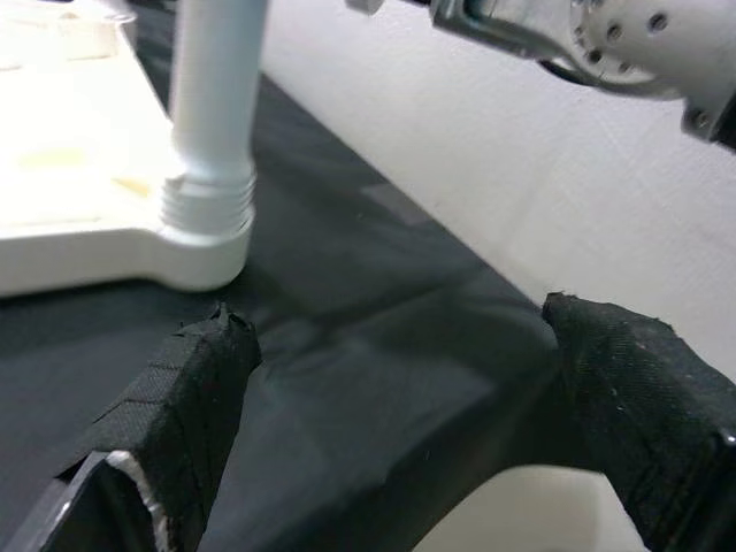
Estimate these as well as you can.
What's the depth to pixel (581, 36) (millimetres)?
About 171 mm from the camera.
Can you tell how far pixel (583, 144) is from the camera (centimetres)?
That's 33.7 cm.
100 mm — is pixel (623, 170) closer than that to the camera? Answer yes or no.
No.
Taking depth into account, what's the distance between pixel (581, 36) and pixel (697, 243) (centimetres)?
Straight line: 19.2 cm.
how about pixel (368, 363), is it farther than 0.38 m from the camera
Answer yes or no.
No.
